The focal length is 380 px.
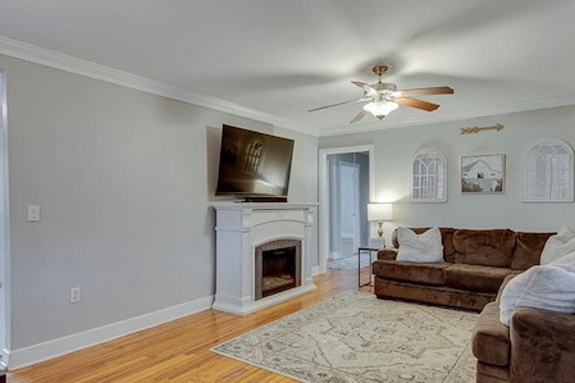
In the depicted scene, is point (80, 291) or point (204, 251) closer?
point (80, 291)

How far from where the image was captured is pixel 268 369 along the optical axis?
2.74 meters

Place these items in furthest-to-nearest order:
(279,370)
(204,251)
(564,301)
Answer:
(204,251)
(279,370)
(564,301)

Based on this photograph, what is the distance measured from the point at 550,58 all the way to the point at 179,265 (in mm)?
3924

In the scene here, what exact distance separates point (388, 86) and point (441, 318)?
2390 mm

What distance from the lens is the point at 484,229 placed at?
4.95 meters

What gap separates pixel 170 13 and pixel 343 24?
1.15 m

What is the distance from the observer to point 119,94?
3539 millimetres

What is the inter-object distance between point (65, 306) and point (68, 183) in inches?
40.4

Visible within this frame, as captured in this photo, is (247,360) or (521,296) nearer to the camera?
(521,296)

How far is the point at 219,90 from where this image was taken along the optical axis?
163 inches

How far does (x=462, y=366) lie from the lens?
2810 mm

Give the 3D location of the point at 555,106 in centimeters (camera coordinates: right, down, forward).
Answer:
(317, -99, 478)

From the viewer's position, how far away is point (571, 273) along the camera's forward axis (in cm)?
231

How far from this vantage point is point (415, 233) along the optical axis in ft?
16.9

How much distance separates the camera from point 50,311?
2948mm

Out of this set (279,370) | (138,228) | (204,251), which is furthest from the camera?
(204,251)

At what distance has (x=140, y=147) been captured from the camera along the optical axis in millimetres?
3684

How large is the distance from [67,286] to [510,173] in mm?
5160

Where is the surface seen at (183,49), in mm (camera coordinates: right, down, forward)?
(-822, -1110, 3034)

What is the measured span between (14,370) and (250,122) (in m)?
3.66

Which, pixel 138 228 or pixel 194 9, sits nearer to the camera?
pixel 194 9

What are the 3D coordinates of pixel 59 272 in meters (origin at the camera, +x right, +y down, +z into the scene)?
(-1.88, 0.67, 3.02)
